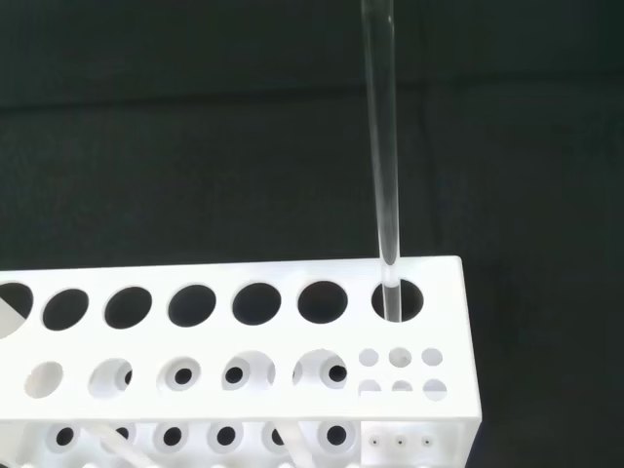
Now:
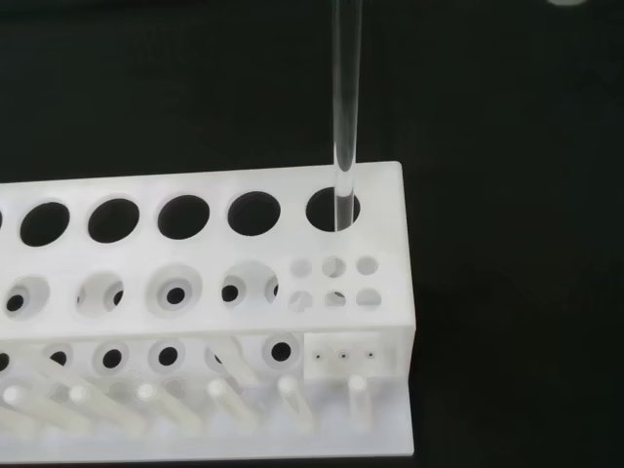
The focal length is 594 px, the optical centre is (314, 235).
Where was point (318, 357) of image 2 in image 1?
[375, 442]
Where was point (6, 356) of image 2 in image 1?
[70, 430]
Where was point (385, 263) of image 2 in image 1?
[449, 355]
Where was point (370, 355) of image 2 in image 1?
[427, 442]
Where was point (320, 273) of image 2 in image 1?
[387, 363]
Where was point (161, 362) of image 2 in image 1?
[219, 441]
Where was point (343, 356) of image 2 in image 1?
[400, 442]
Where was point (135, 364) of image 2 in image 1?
[194, 442]
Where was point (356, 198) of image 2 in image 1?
[419, 290]
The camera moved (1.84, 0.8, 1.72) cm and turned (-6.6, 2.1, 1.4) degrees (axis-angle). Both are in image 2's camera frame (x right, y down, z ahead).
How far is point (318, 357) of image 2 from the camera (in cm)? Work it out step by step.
Same point in image 1: (375, 442)
Lens distortion: small
With the camera's turn undone = (375, 442) rotated by (6.6, -2.1, -1.4) degrees = (355, 366)
Shift in x = 355 - 318 = 37 px
Pixels from centre = 355 - 314 = 41 px
Depth = (focal length * move right - pixels from centre * move ahead) / shift = (594 * 1.84 - 41 * 1.72) / 37 = (1092.96 - 70.52) / 37 = 1022.44 / 37 = 27.6 cm
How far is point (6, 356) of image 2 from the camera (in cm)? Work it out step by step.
Same point in image 1: (70, 430)
Lens distortion: small
With the camera's turn undone = (70, 430) rotated by (6.6, -2.1, -1.4) degrees = (56, 365)
Shift in x = 56 - 6 = 50 px
Pixels from centre = 56 - 314 = -258 px
Depth = (focal length * move right - pixels from centre * move ahead) / shift = (594 * 1.84 - (-258) * 1.72) / 50 = (1092.96 - (-443.76)) / 50 = 1536.72 / 50 = 30.7 cm
